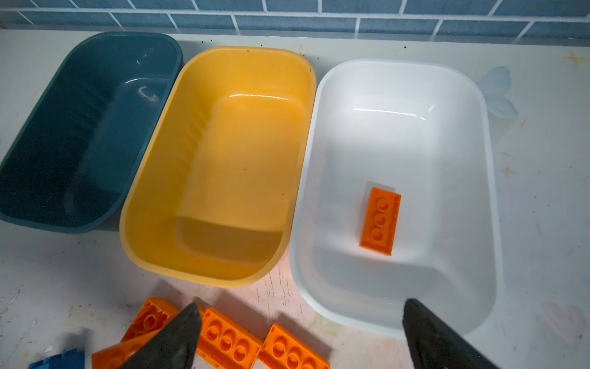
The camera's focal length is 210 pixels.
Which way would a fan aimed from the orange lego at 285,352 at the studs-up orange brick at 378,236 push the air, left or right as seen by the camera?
right

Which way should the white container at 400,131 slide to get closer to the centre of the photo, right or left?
left

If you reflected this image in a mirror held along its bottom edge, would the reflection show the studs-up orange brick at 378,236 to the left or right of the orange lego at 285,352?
right

